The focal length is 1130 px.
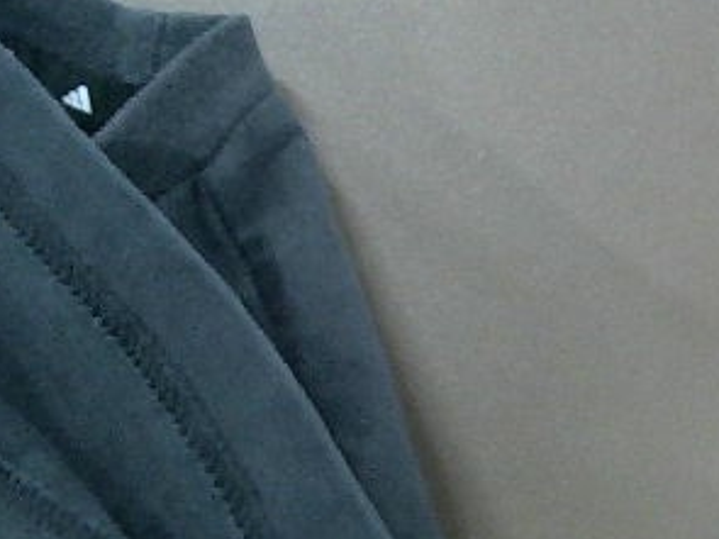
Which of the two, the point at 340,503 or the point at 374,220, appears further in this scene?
the point at 374,220

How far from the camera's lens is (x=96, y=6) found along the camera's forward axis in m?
0.21

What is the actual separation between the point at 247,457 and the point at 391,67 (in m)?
0.08

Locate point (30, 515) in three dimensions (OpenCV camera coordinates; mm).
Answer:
(-55, 41, 186)

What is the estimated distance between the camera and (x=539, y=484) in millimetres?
201

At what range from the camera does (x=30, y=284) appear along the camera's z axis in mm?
193

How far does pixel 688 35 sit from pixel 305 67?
0.227 feet

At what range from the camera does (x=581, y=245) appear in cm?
20.4

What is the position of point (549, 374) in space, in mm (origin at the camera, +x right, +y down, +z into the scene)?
(34, 19, 203)

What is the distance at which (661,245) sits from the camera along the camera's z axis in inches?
8.00

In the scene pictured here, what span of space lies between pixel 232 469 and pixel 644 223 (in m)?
0.09

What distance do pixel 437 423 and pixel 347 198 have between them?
0.145 feet

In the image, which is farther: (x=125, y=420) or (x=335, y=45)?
(x=335, y=45)

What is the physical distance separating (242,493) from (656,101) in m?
0.10

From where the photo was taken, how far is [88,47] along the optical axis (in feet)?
0.69

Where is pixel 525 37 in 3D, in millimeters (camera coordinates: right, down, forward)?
(30, -42, 209)

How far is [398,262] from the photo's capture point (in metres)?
0.21

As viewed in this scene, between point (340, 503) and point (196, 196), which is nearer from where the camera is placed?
point (340, 503)

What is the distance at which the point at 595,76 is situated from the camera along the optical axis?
8.16 inches

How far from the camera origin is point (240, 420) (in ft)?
0.60
